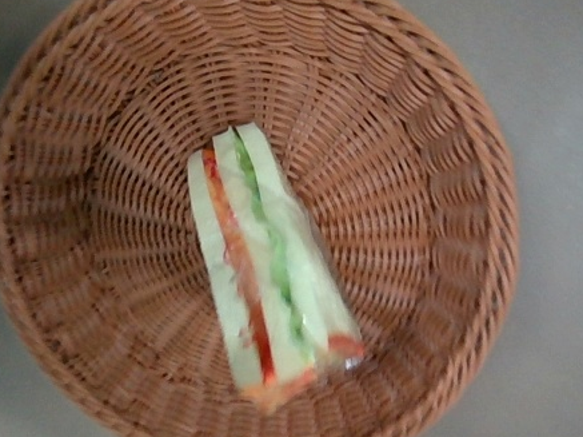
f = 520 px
1. how wide would u say the basket is
roughly 28.5 cm
2. How far from the camera would you say the basket is?
roughly 28.2 cm
